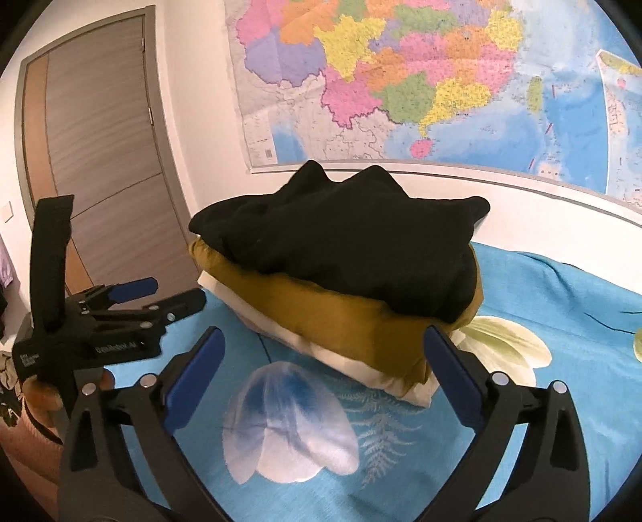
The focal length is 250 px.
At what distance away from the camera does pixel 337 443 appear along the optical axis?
6.56 inches

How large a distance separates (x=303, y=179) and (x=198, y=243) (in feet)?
0.77

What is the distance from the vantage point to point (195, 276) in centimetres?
133.5

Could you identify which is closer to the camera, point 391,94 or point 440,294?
point 440,294

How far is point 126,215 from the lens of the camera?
965 millimetres

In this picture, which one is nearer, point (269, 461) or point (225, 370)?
point (269, 461)

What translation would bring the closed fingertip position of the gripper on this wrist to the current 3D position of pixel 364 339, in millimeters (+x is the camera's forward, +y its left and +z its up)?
(53, -29, -24)

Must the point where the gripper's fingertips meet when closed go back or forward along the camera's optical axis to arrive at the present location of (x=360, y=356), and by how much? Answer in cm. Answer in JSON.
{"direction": "forward", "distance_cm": 5.5}

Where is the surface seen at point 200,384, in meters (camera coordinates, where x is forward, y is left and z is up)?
(0.079, 0.048, -0.048)

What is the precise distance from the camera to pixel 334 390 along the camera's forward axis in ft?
0.70

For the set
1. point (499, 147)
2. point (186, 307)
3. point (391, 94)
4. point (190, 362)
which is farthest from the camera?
point (391, 94)

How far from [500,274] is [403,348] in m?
0.21

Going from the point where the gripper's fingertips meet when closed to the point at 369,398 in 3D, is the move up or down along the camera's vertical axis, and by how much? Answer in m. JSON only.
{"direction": "down", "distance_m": 0.091}

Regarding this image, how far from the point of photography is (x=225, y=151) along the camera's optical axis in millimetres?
725

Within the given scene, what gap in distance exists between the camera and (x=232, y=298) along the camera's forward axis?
0.29 meters

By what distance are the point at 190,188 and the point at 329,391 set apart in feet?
4.39

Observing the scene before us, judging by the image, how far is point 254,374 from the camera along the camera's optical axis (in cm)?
24.5

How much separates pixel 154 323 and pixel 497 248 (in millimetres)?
394

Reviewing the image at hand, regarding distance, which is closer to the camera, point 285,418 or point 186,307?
point 186,307

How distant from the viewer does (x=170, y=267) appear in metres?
1.21

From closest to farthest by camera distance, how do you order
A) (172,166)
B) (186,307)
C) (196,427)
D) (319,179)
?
(186,307) < (196,427) < (319,179) < (172,166)

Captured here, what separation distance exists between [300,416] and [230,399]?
0.08 m

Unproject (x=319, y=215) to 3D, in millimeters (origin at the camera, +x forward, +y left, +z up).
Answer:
(231, 4, 43)

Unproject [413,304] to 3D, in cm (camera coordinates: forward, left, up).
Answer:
(17.2, -6.6, -3.3)

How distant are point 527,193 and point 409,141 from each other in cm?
18.2

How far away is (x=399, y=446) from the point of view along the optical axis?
0.15m

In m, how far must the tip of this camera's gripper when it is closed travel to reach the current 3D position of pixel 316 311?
0.07
